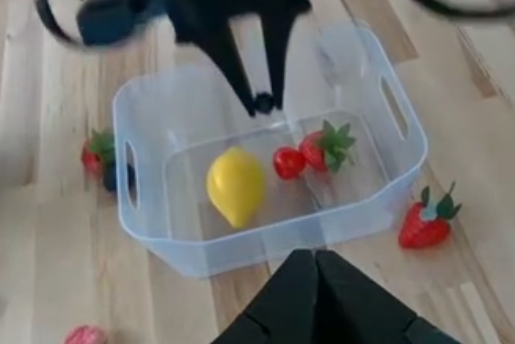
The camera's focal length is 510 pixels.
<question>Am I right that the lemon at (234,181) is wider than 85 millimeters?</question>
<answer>No.</answer>
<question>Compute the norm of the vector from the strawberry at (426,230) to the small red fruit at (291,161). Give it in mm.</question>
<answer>113 millimeters.</answer>
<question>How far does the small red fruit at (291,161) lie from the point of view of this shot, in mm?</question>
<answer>391 millimeters.</answer>
